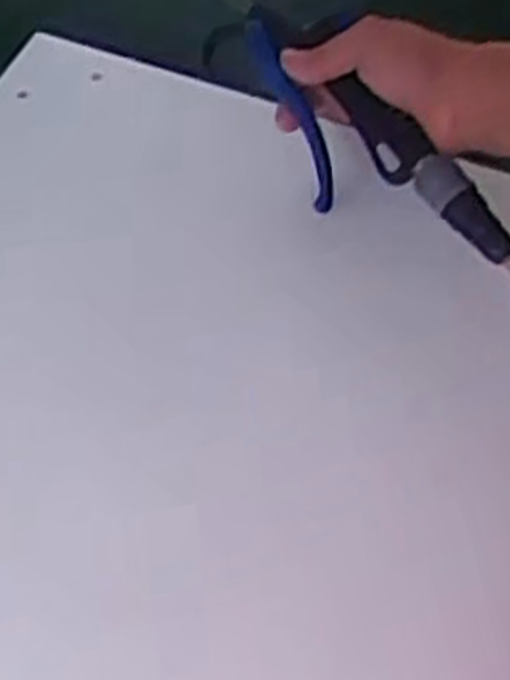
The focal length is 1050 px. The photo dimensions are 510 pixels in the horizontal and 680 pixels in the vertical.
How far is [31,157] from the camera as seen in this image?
725 mm

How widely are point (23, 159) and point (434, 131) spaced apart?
278 millimetres

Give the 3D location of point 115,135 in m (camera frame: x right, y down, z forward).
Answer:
(-0.099, -0.144, 0.745)

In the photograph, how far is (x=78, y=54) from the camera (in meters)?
0.77

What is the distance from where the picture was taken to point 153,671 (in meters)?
0.68

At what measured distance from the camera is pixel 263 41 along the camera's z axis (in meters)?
0.67

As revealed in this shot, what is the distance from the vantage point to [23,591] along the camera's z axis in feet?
2.17

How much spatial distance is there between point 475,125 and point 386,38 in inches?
2.90

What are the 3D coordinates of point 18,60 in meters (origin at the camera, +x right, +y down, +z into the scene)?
(-0.172, -0.203, 0.767)

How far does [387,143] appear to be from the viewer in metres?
0.66

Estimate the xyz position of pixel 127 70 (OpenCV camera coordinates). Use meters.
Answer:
(-0.092, -0.192, 0.758)

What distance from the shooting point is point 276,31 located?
2.190 feet

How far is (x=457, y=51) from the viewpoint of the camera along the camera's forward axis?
24.37 inches

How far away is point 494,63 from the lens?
1.997 ft

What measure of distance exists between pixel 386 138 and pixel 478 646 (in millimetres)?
334
